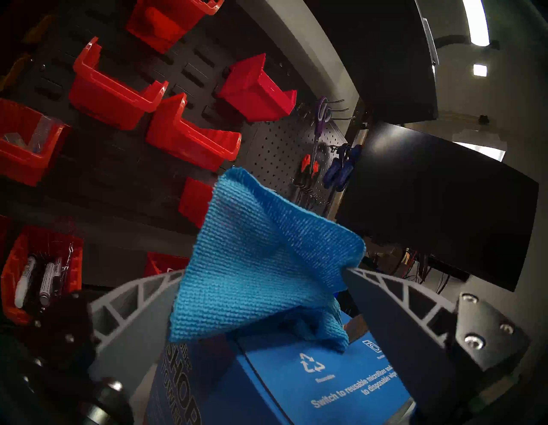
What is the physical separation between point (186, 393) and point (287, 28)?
0.910 m

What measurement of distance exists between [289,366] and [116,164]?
0.399 metres

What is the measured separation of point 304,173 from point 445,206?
43.1 cm

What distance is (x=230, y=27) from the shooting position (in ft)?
1.286

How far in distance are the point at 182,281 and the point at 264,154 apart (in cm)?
50.4

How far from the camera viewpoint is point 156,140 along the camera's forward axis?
29.6cm

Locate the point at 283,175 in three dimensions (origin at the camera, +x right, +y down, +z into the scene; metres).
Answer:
(0.033, -0.116, 0.636)

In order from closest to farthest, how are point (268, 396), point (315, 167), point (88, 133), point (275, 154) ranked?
point (268, 396) < point (88, 133) < point (275, 154) < point (315, 167)

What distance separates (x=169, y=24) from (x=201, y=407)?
0.403m

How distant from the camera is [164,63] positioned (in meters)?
0.332

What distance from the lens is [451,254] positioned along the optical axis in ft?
1.736

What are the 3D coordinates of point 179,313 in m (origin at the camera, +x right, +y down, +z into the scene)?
(-0.041, 0.043, 0.085)

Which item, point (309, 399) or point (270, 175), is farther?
point (270, 175)

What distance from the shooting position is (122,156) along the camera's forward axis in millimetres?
334

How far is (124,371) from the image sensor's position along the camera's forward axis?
0.053 metres

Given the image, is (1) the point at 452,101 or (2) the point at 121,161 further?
(1) the point at 452,101

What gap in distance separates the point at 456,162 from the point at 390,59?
0.377 meters

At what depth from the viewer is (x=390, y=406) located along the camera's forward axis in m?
0.095

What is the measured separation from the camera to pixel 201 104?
1.330 feet

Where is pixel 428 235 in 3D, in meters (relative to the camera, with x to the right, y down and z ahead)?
(0.451, 0.064, 0.561)

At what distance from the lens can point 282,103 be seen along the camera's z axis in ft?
1.246

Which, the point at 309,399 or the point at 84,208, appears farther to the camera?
the point at 84,208

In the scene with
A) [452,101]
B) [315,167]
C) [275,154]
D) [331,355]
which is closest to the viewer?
[331,355]
